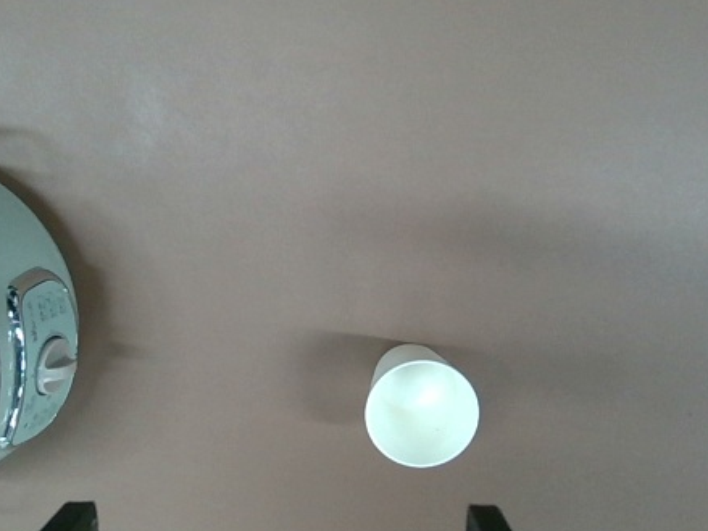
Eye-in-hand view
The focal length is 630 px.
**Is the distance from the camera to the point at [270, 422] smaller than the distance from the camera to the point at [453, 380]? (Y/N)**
N

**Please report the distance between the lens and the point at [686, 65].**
About 0.475m

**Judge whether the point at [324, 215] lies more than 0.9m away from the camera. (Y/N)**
N

